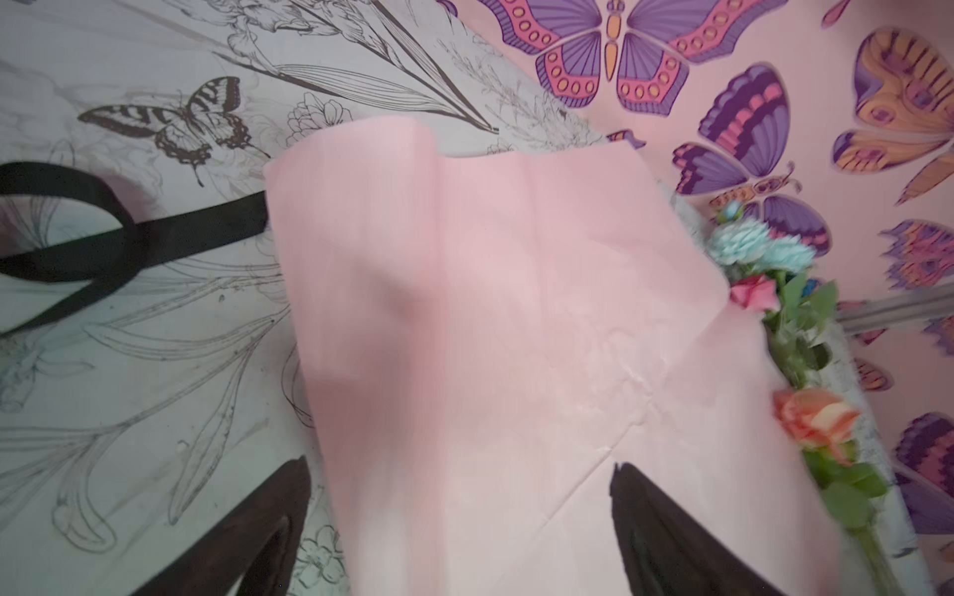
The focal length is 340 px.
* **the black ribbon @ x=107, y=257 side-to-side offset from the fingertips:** Left by 6.9 inches.
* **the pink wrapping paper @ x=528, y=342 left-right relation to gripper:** Right.
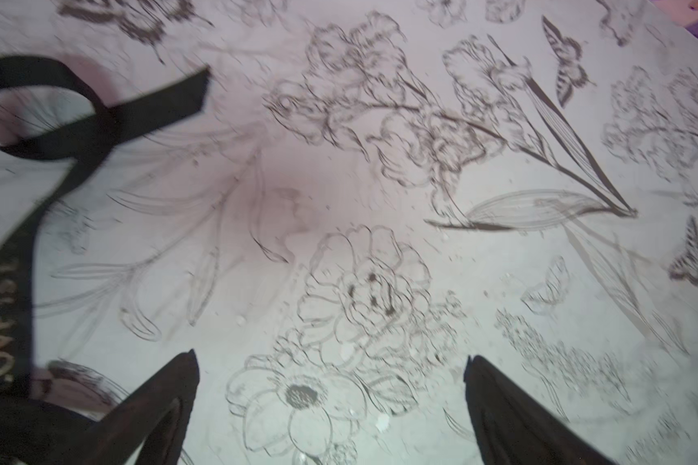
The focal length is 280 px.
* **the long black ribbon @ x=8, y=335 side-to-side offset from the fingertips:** Left by 6.7 inches.
